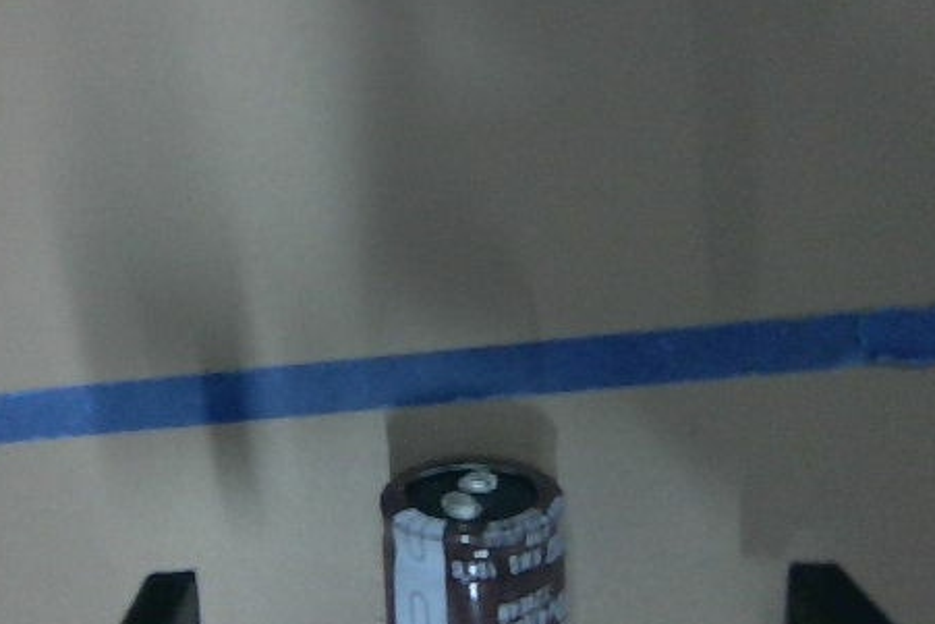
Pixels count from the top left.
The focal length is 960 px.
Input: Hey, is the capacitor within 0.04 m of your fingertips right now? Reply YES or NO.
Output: YES
